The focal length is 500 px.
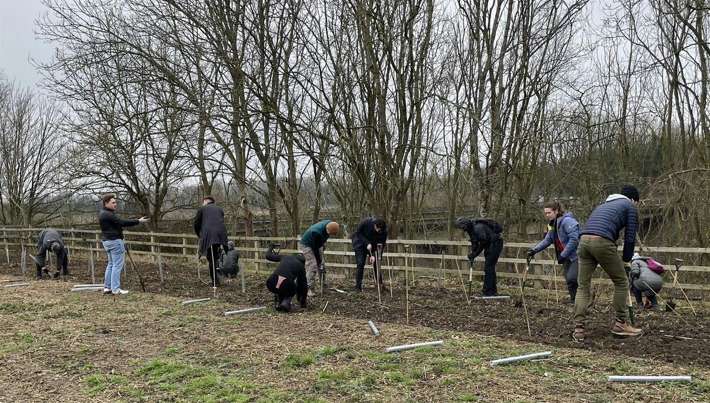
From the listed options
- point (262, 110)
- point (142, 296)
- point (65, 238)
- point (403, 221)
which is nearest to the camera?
point (142, 296)

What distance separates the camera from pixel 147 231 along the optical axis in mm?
17969

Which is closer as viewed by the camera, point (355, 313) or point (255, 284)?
point (355, 313)

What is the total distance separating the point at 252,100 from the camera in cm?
971

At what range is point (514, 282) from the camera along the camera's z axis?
9789 millimetres

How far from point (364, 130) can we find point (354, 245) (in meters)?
3.02

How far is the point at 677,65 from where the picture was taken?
1217 centimetres

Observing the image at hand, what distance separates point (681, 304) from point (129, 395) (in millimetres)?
6952

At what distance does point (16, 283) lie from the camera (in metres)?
9.53

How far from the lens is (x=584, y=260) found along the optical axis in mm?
5031

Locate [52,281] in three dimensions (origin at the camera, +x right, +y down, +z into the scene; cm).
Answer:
(-580, 154, 955)

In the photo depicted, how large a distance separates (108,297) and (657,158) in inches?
574

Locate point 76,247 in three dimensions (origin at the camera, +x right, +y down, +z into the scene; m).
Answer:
(-8.07, 1.34, 14.41)

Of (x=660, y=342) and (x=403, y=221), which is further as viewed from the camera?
(x=403, y=221)

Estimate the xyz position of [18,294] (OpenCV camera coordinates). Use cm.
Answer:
(-551, 152, 816)

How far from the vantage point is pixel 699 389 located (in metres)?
3.50

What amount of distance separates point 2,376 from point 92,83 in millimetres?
12062

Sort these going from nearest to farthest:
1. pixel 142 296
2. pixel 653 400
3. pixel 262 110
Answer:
pixel 653 400, pixel 142 296, pixel 262 110

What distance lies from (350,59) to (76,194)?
11.4 meters

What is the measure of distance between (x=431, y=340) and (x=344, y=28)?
711 centimetres

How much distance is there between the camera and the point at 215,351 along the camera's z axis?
15.6ft

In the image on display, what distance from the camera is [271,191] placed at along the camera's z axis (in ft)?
44.8

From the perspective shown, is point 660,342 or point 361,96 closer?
point 660,342
